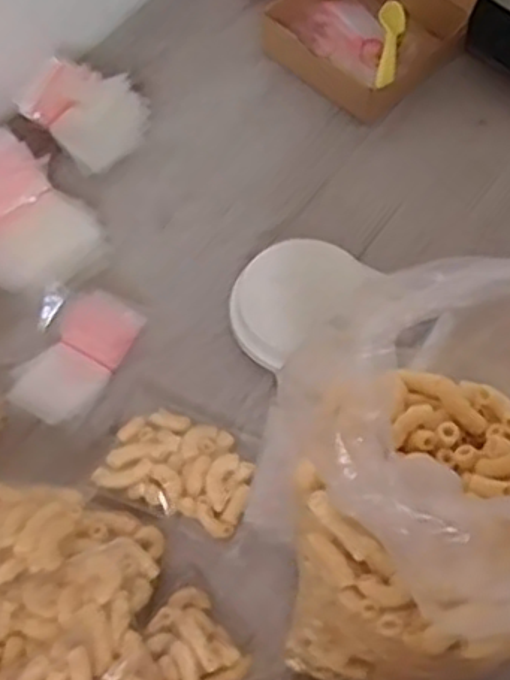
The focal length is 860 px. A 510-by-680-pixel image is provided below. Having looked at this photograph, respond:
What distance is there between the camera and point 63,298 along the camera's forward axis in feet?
2.455

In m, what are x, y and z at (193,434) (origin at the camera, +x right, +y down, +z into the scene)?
(-0.047, 0.072, 0.682)

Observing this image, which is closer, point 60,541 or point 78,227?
point 60,541

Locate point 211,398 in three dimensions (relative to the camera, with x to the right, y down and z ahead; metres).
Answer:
(-0.035, 0.048, 0.726)

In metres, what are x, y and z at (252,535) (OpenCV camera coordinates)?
(-0.001, 0.145, 0.655)

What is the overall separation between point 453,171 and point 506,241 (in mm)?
93

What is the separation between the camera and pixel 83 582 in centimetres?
59.8

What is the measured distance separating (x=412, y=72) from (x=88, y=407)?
46.1 cm

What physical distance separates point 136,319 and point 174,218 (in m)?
0.115

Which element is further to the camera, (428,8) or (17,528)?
(428,8)

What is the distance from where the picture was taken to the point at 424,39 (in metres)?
0.878

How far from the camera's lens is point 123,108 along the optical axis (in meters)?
0.798

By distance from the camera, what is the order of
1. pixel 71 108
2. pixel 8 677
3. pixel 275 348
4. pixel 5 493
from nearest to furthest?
1. pixel 8 677
2. pixel 5 493
3. pixel 275 348
4. pixel 71 108

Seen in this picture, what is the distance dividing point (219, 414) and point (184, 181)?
0.241 meters

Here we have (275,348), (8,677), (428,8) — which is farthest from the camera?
(428,8)

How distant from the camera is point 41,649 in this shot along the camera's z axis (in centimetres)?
57.7

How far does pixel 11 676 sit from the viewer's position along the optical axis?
0.564 m

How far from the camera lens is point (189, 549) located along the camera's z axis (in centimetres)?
65.8

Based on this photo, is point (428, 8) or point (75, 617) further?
point (428, 8)

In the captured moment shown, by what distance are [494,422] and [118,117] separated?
0.466 metres

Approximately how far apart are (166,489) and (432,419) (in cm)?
23.3

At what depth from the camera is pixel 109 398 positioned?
2.341 ft

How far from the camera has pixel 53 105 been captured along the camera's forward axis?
79.6 cm
